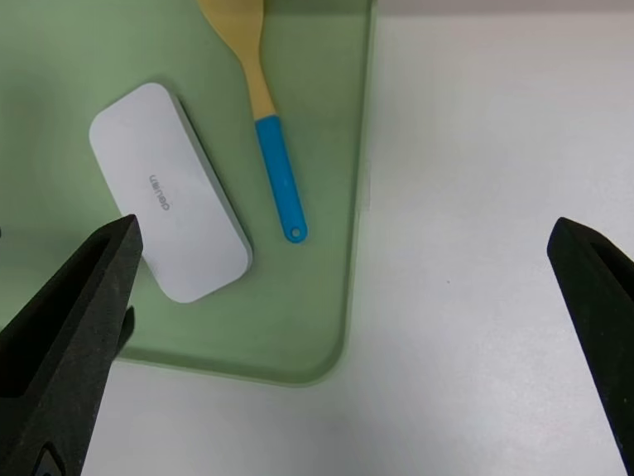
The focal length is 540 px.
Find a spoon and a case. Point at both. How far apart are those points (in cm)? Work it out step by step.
Spoon: at (263, 98), depth ≈ 32.4 cm
Case: at (167, 194), depth ≈ 32.0 cm
Offset in the image plane ≈ 8.2 cm
Depth offset = 32.4 - 32.0 = 0.4 cm
Total distance = √(offset in the image plane² + depth offset²) = √(8.2² + 0.4²) = 8.2 cm
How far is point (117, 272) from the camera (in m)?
0.106
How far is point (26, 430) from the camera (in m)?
0.068
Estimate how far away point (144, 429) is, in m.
0.377
